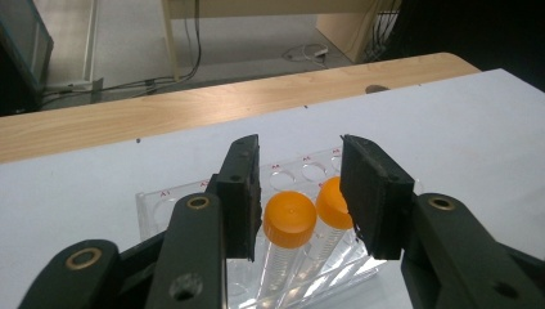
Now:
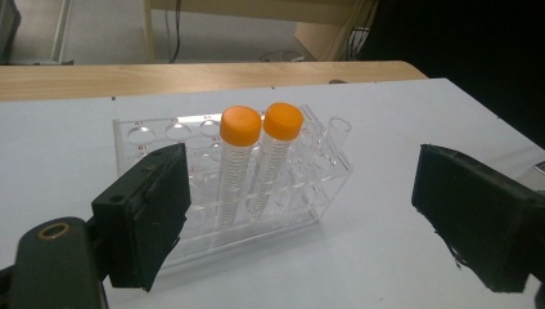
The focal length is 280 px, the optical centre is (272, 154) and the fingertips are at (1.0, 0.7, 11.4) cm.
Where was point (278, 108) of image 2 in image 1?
[332, 187]
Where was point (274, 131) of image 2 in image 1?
[329, 217]
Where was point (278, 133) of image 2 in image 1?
[333, 219]
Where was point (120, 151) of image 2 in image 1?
[144, 237]
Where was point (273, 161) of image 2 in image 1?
[327, 244]
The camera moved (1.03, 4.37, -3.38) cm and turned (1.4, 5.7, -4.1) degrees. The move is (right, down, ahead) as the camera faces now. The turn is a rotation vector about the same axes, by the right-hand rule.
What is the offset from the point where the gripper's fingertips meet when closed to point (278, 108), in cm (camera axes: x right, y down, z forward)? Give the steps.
Match in image 1: (332, 187)
Lens distortion: small
With the camera's turn undone = (332, 187) rotated by (-1.4, -5.7, 4.1) degrees = (301, 197)
Parallax in y = 197 - 108 = 89 px
Pixels from centre = 197 - 154 = 43 px
Depth = (focal length * move down - pixels from centre * move ahead) / parallax = (280 * 4.37 - 43 * (-3.38)) / 89 = (1223.6 - (-145.34)) / 89 = 1368.94 / 89 = 15.4 cm
Right of the camera = (x - centre x) * depth / focal length = (278 - 272) * 15.4 / 280 = 0.3 cm
Down from the camera = (y - centre y) * depth / focal length = (108 - 154) * 15.4 / 280 = -2.5 cm
Offset = (right, down, depth) - fingertips = (0.3, -2.5, 15.4) - (1.0, 0.7, 11.4) = (-0.7, -3.2, 4.0) cm
Would closing now pinch that exact spot? no
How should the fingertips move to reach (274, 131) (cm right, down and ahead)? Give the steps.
Match in image 1: (329, 217)
Lens distortion: small
With the camera's turn undone = (329, 217) rotated by (-1.4, -5.7, 4.1) degrees = (296, 226)
Parallax in y = 226 - 131 = 95 px
Pixels from centre = 226 - 154 = 72 px
Depth = (focal length * move down - pixels from centre * move ahead) / parallax = (280 * 4.37 - 72 * (-3.38)) / 95 = (1223.6 - (-243.36)) / 95 = 1466.96 / 95 = 15.4 cm
Right of the camera = (x - centre x) * depth / focal length = (274 - 272) * 15.4 / 280 = 0.1 cm
Down from the camera = (y - centre y) * depth / focal length = (131 - 154) * 15.4 / 280 = -1.3 cm
Offset = (right, down, depth) - fingertips = (0.1, -1.3, 15.4) - (1.0, 0.7, 11.4) = (-0.9, -2.0, 4.0) cm
Would closing now pinch that exact spot? no
